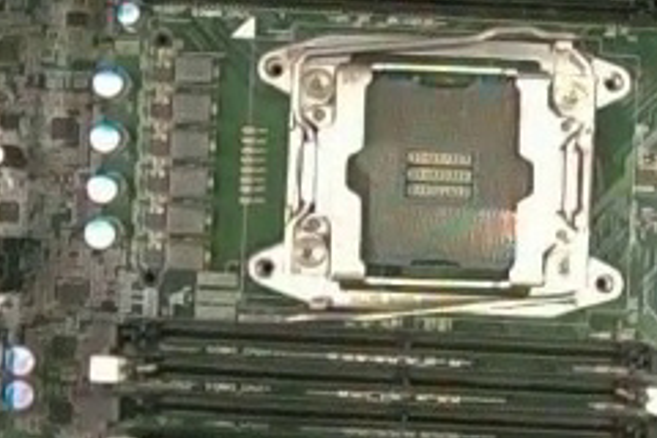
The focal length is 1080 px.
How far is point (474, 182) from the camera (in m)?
0.304
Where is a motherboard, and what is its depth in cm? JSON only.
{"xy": [370, 190], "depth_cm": 30.4}
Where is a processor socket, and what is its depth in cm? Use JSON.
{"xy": [436, 154], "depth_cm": 30.4}
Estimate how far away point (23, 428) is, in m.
0.308
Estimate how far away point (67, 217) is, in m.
0.308
